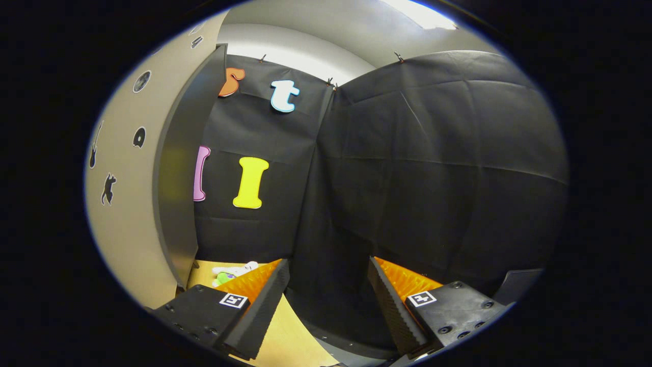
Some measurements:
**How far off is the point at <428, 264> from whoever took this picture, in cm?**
35.9 cm

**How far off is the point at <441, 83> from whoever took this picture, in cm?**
36.0 cm

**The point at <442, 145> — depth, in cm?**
38.2 cm

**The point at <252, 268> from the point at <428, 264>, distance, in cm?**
61.4 cm

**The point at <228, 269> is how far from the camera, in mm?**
429 mm

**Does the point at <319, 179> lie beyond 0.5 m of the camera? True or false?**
true

